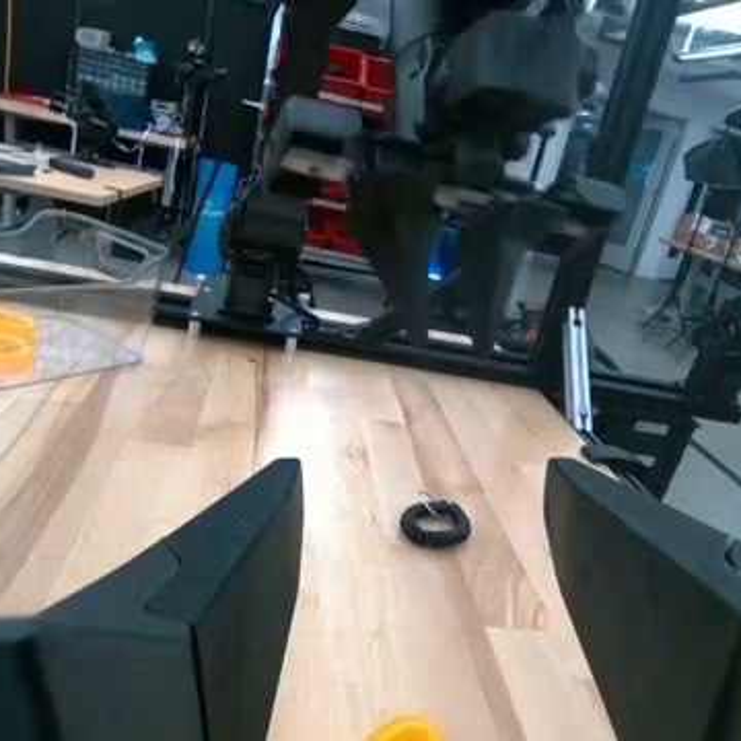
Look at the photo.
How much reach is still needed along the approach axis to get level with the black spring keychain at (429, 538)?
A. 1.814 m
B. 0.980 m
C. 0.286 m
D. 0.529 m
C. 0.286 m

